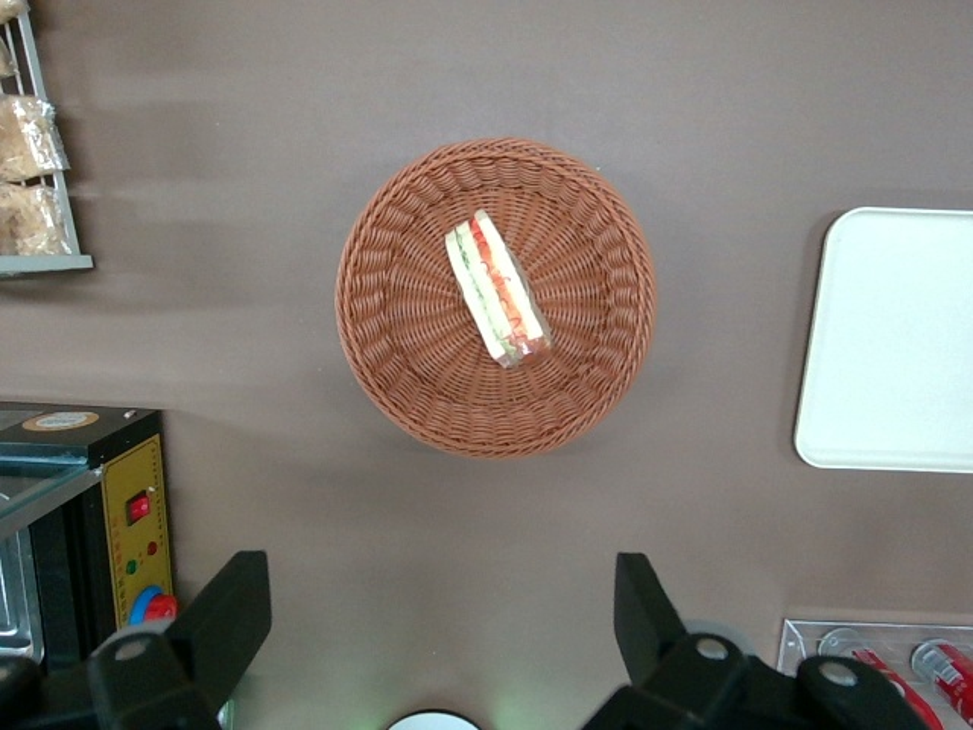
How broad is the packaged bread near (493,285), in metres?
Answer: 0.05 m
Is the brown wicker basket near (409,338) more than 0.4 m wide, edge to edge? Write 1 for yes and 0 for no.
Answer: 0
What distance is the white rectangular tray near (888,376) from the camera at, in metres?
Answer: 0.60 m
